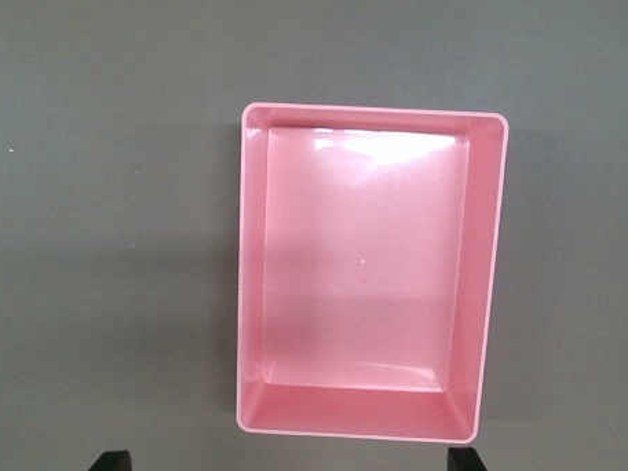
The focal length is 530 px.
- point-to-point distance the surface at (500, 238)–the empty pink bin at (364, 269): 0.155 metres
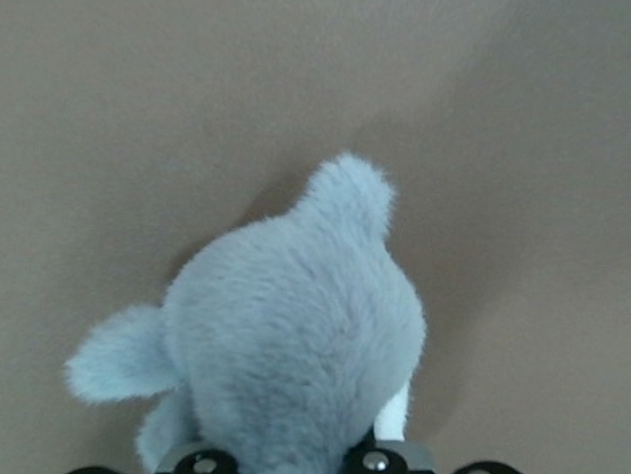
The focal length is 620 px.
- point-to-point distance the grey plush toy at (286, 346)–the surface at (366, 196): 0.048 metres
